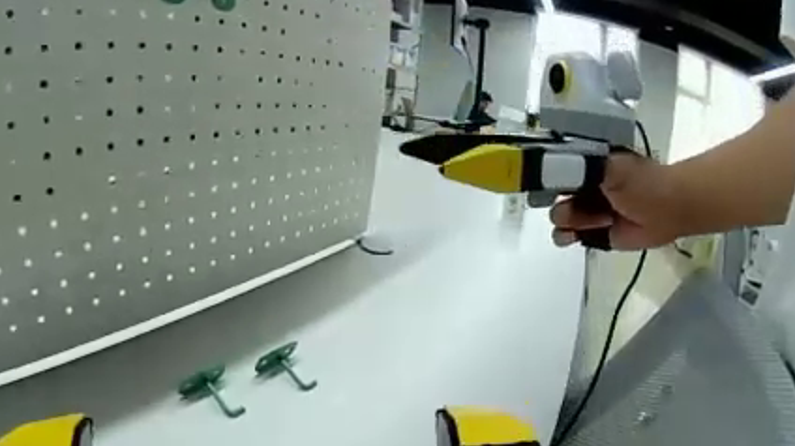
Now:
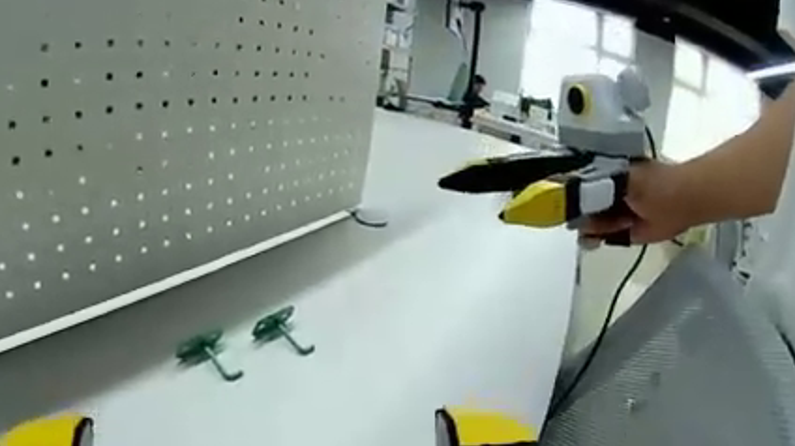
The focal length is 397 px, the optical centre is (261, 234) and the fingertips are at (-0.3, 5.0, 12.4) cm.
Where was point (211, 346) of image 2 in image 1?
[213, 382]
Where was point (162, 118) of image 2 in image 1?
[163, 154]
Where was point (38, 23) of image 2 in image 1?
[37, 58]
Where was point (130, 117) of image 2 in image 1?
[131, 153]
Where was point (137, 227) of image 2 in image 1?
[140, 262]
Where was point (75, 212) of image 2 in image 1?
[78, 248]
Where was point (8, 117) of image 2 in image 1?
[9, 154]
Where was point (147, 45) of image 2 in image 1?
[146, 80]
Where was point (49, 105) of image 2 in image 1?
[50, 143]
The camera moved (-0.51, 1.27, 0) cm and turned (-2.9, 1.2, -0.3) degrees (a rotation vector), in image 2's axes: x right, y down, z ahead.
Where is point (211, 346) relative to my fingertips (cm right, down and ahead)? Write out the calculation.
In image 1: (213, 382)
Lens distortion: too large to triangulate
Depth by eye ≈ 30.8 cm
Right of the camera ≈ -4.0 cm
Down from the camera ≈ 9.0 cm
Offset = (right, down, depth) - fingertips = (-4.0, 9.0, 30.8) - (-0.3, 5.0, 12.4) = (-3.7, 4.0, 18.4) cm
Would closing now pinch that exact spot? no
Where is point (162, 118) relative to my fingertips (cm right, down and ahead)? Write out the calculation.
In image 1: (163, 154)
Lens distortion: too large to triangulate
Depth by eye ≈ 31.4 cm
Right of the camera ≈ -8.3 cm
Down from the camera ≈ -9.6 cm
Offset = (right, down, depth) - fingertips = (-8.3, -9.6, 31.4) - (-0.3, 5.0, 12.4) = (-8.0, -14.6, 19.0) cm
Would closing now pinch that exact spot? no
